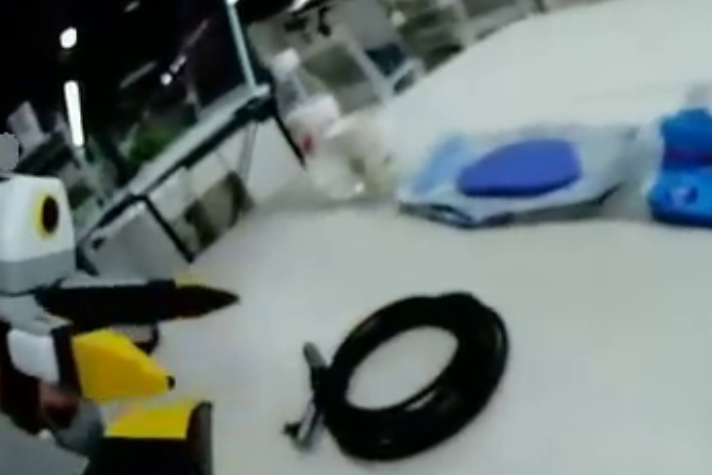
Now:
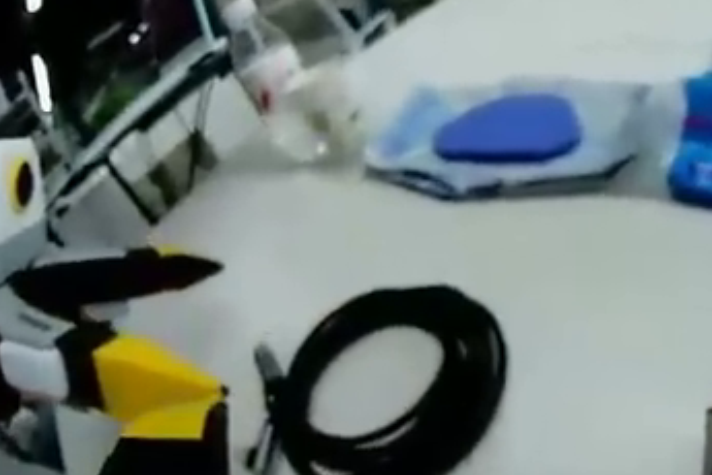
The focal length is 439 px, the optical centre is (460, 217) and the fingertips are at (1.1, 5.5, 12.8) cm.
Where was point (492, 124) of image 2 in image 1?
[506, 165]
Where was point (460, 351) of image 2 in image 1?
[470, 341]
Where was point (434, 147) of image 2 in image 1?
[457, 185]
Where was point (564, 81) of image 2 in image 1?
[571, 126]
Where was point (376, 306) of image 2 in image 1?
[406, 311]
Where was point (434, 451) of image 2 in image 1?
[447, 418]
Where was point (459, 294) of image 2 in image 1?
[473, 299]
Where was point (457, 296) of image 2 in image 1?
[471, 301]
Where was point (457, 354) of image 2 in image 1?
[468, 344]
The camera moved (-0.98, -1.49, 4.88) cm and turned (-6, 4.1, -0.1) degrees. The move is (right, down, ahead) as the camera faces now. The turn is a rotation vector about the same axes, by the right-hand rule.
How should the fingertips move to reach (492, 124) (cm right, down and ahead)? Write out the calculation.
Same point in image 1: (506, 165)
Lens distortion: small
Corrected for the turn = (506, 165) rotated by (6, -4.1, 0.1) degrees = (475, 118)
Disparity in x = 475 - 492 = -17 px
Pixels from centre = 475 - 460 = 15 px
Depth = (focal length * move right - pixels from centre * move ahead) / disparity = (439 * (-0.98) - 15 * 4.88) / (-17) = (-430.22 - 73.2) / (-17) = -503.42 / (-17) = 29.6 cm
Right of the camera = (x - centre x) * depth / focal length = (492 - 460) * 29.6 / 439 = 2.2 cm
Down from the camera = (y - centre y) * depth / focal length = (124 - 217) * 29.6 / 439 = -6.3 cm
From the fingertips = (right, down, depth) - fingertips = (2.2, -6.3, 29.6) - (1.1, 5.5, 12.8) = (1.1, -11.8, 16.8) cm
Between the fingers? no
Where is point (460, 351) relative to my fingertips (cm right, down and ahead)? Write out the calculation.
Same point in image 1: (470, 341)
Lens distortion: small
Corrected for the turn = (470, 341) rotated by (6, -4.1, 0.1) degrees = (439, 293)
Disparity in y = 293 - 351 = -58 px
Pixels from centre = 293 - 217 = 76 px
Depth = (focal length * move down - pixels from centre * move ahead) / disparity = (439 * (-1.49) - 76 * 4.88) / (-58) = (-654.11 - 370.88) / (-58) = -1024.99 / (-58) = 17.7 cm
Right of the camera = (x - centre x) * depth / focal length = (460 - 460) * 17.7 / 439 = 0.0 cm
Down from the camera = (y - centre y) * depth / focal length = (351 - 217) * 17.7 / 439 = 5.4 cm
From the fingertips = (right, down, depth) - fingertips = (0.0, 5.4, 17.7) - (1.1, 5.5, 12.8) = (-1.1, -0.1, 4.9) cm
Between the fingers? no
